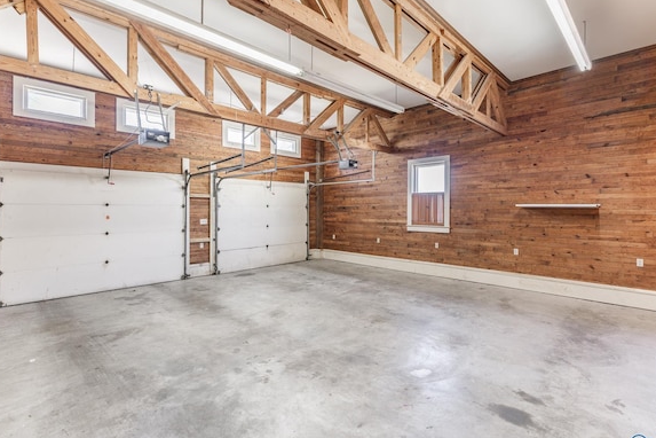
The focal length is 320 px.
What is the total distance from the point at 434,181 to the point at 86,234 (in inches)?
265

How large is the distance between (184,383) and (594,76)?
6.66 metres

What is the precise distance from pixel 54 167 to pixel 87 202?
70 centimetres

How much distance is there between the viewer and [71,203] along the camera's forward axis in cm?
540

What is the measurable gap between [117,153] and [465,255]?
6.88 m

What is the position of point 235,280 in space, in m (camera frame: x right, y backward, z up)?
(-1.89, -6.51, -1.25)

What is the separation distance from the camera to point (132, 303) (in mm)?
4950

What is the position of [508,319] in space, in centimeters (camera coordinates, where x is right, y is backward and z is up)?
(232, -401, -128)

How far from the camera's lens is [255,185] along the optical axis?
7.88 m

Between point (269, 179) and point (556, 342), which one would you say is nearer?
point (556, 342)

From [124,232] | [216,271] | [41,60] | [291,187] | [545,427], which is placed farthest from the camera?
[291,187]

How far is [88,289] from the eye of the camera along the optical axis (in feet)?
18.2

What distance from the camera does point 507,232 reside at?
18.7 feet

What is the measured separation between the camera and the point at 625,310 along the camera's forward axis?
171 inches

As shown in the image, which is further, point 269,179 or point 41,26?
point 269,179

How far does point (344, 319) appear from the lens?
410 centimetres

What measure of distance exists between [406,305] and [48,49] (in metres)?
6.33

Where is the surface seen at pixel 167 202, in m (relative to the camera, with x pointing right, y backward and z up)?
(-3.24, -6.46, 0.34)

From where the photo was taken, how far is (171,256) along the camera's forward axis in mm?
6506

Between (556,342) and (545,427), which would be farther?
(556,342)

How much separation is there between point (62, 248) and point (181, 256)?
1910 mm

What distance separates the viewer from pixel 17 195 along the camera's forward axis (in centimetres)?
496

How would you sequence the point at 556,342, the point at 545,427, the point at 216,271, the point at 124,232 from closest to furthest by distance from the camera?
1. the point at 545,427
2. the point at 556,342
3. the point at 124,232
4. the point at 216,271
